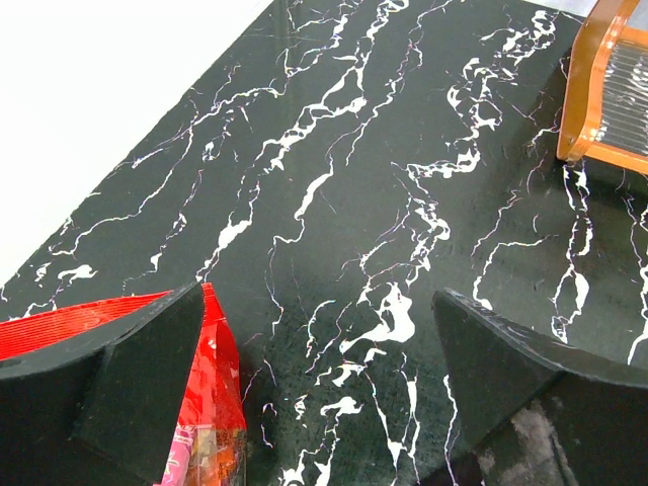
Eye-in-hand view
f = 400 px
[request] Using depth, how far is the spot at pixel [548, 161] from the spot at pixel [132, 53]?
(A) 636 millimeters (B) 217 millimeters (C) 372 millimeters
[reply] C
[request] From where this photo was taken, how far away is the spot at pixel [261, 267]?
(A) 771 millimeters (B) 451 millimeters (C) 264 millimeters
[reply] C
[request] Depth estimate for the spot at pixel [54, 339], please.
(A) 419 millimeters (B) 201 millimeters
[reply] B
